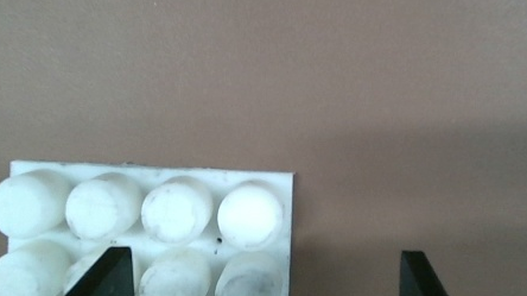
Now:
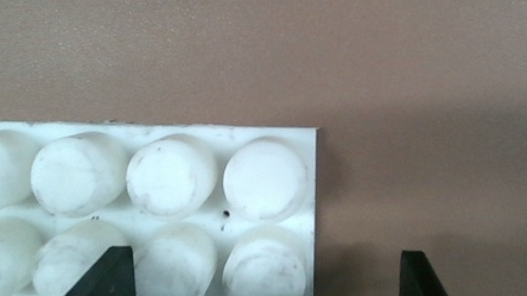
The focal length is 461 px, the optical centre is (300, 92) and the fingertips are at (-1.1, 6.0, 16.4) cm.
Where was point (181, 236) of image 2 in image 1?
[183, 259]
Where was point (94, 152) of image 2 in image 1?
[116, 192]
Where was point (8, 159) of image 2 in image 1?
[48, 195]
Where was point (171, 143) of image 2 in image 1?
[177, 186]
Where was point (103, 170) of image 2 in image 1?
[123, 206]
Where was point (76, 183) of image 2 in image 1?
[102, 216]
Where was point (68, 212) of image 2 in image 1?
[94, 238]
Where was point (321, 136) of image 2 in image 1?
[296, 179]
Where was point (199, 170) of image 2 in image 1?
[199, 207]
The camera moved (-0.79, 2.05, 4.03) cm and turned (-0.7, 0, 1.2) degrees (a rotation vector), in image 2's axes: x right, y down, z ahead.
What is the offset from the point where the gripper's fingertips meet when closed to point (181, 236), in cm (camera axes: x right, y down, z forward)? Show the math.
Same point in image 1: (183, 259)
Lens distortion: small
Without the rotation = (183, 259) rotated by (0.7, 0, -1.2) degrees = (187, 255)
Parallax in y = 255 - 236 = 19 px
Pixels from centre = 255 - 92 = 163 px
Depth = (focal length · move down - pixels from centre · move ahead) / parallax = (461 · 2.05 - 163 · 4.03) / 19 = (945.05 - 656.89) / 19 = 288.16 / 19 = 15.2 cm
Right of the camera = (x - centre x) · depth / focal length = (181 - 300) · 15.2 / 461 = -3.9 cm
Down from the camera = (y - centre y) · depth / focal length = (236 - 92) · 15.2 / 461 = 4.7 cm
From the fingertips = (right, down, depth) - fingertips = (-3.9, 4.7, 15.2) - (-1.1, 6.0, 16.4) = (-2.8, -1.3, -1.2) cm
Would closing now pinch that exact spot? maybe
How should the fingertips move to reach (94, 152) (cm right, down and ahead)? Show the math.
Same point in image 1: (116, 192)
Lens distortion: small
Without the rotation = (116, 192) rotated by (0.7, 0, -1.2) degrees = (119, 190)
Parallax in y = 190 - 152 = 38 px
Pixels from centre = 190 - 92 = 98 px
Depth = (focal length · move down - pixels from centre · move ahead) / parallax = (461 · 2.05 - 98 · 4.03) / 38 = (945.05 - 394.94) / 38 = 550.11 / 38 = 14.5 cm
Right of the camera = (x - centre x) · depth / focal length = (94 - 300) · 14.5 / 461 = -6.5 cm
Down from the camera = (y - centre y) · depth / focal length = (152 - 92) · 14.5 / 461 = 1.9 cm
From the fingertips = (right, down, depth) - fingertips = (-6.5, 1.9, 14.5) - (-1.1, 6.0, 16.4) = (-5.4, -4.1, -1.9) cm
Would closing now pinch that exact spot? no
